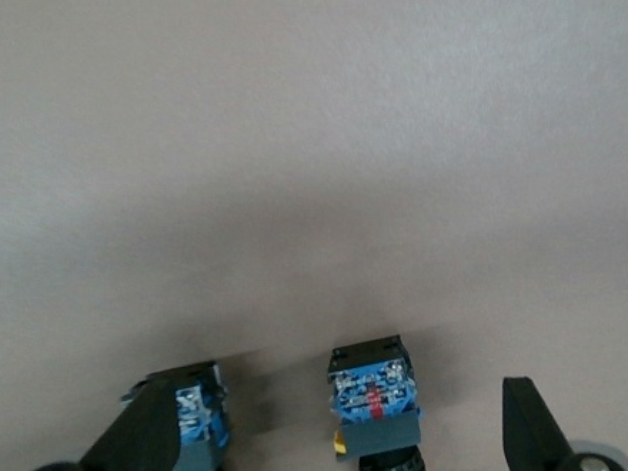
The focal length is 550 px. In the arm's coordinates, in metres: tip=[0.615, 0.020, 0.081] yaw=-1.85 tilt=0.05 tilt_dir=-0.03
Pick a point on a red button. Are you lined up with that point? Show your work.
Red button: at (377, 433)
Spot straight below the gripper: (354, 307)
Offset right in the image ≈ 0.010 m
Offset up in the image ≈ -0.044 m
Image right, in the arm's axes = (cos(yaw), sin(yaw)) = (cos(-1.85), sin(-1.85)) = (-0.276, -0.961)
Image up, in the arm's axes = (-sin(yaw), cos(yaw)) = (0.961, -0.276)
Move = offset right × image right + offset up × image up = 0.010 × (-0.276, -0.961) + (-0.044) × (0.961, -0.276) = (-0.045, 0.003) m
New position = tip + move = (0.615, 0.020) + (-0.045, 0.003) = (0.570, 0.023) m
Length of the move = √((-0.045)² + 0.003²) = 0.045 m
Lined up (within 0.02 m)? 0.045 ≥ 0.02, so no
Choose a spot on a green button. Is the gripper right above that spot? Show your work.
Green button: at (194, 450)
Spot straight below the gripper: (354, 307)
Offset right in the image ≈ -0.065 m
Offset up in the image ≈ -0.052 m
Image right, in the arm's axes = (cos(yaw), sin(yaw)) = (cos(-1.85), sin(-1.85)) = (-0.276, -0.961)
Image up, in the arm's axes = (-sin(yaw), cos(yaw)) = (0.961, -0.276)
Move = offset right × image right + offset up × image up = -0.065 × (-0.276, -0.961) + (-0.052) × (0.961, -0.276) = (-0.032, 0.077) m
New position = tip + move = (0.615, 0.020) + (-0.032, 0.077) = (0.583, 0.097) m
Length of the move = √((-0.032)² + 0.077²) = 0.083 m
Lined up (within 0.02 m)? 0.083 ≥ 0.02, so no
